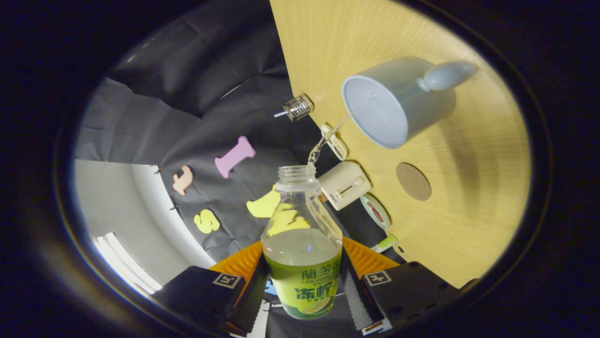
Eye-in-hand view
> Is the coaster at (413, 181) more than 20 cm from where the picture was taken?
Yes.
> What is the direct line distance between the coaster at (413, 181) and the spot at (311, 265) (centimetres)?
About 29 cm.
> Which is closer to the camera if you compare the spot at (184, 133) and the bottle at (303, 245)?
The bottle at (303, 245).
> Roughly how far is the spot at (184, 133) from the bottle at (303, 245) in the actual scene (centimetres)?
About 121 cm.
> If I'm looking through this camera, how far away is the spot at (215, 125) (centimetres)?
About 88 cm.
